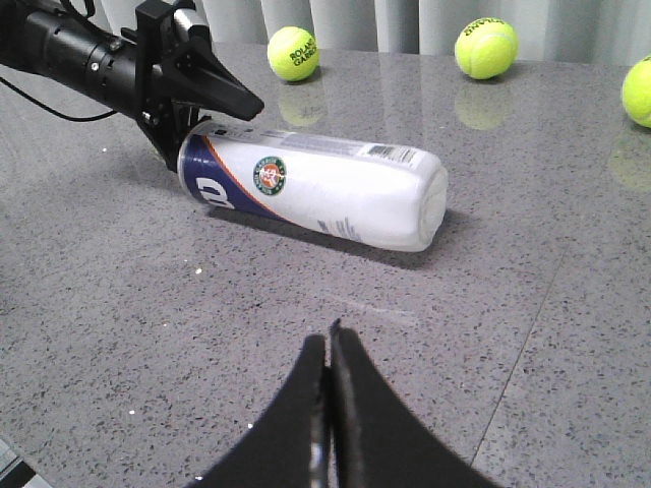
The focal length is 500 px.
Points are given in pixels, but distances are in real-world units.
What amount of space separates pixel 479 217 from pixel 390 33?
0.43 meters

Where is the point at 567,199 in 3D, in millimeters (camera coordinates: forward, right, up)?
(387, 188, 25)

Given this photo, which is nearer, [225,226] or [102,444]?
[102,444]

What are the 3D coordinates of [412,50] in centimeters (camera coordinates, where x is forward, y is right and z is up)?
(72.6, 13.0, 26.2)

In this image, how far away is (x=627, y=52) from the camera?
1.896ft

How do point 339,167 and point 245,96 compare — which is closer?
point 339,167

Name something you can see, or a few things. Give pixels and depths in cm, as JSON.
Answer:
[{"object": "can", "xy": [326, 183], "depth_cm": 34.1}]

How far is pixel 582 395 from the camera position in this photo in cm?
25.7

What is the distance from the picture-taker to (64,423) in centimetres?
28.7

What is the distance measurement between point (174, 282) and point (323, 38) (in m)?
0.54

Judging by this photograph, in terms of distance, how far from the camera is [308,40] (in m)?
0.64

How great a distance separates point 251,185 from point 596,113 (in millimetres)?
349

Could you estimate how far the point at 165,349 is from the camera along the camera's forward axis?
32.1 cm

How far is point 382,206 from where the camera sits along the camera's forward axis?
0.33 meters

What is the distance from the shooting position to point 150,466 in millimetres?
258

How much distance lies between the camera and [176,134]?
0.41m

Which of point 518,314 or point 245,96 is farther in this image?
point 245,96

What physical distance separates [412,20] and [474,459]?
0.61m
